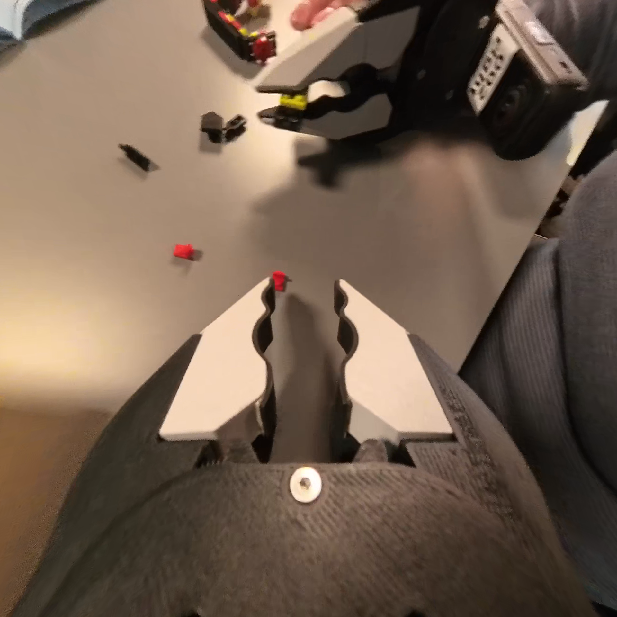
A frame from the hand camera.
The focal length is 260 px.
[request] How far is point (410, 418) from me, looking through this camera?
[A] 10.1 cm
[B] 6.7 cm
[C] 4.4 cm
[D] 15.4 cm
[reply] B
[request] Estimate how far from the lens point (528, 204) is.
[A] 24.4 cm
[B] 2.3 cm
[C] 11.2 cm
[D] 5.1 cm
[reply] A
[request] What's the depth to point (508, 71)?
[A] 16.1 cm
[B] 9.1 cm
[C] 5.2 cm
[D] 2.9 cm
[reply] A
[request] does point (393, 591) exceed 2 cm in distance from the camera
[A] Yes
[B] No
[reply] A
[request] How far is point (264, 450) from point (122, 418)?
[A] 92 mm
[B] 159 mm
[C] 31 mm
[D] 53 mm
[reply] A
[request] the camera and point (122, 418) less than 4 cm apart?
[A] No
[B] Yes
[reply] A
